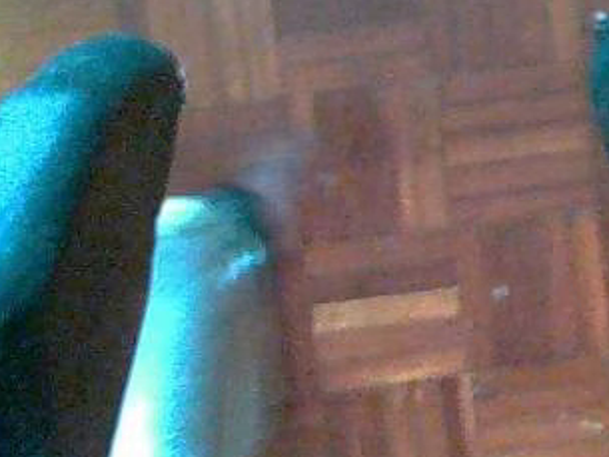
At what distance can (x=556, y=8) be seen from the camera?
657 millimetres

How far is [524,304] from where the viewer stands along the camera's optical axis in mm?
700

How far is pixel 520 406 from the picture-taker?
2.343 feet

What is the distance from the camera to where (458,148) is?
678 mm

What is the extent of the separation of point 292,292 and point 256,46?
0.690 feet

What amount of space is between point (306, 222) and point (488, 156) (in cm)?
16.6

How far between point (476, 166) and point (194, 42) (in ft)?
0.855

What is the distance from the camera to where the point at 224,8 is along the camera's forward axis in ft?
2.176

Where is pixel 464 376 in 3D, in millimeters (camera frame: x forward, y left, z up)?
(709, -139, -128)

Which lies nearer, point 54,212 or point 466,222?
point 54,212

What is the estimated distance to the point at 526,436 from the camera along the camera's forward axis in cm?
71.8

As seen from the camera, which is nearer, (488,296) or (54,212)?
(54,212)

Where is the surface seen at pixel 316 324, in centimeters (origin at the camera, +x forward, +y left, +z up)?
(70.1, -1.0, -8.1)

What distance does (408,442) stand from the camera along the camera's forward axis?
0.718m

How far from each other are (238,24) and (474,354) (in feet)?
1.144

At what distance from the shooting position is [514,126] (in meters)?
0.675

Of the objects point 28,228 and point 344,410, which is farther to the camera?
point 344,410

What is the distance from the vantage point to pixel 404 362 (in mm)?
707

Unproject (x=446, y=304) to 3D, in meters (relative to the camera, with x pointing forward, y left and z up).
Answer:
(0.699, -0.122, -0.065)

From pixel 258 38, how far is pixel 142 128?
23.75 inches

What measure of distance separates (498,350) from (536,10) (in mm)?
297
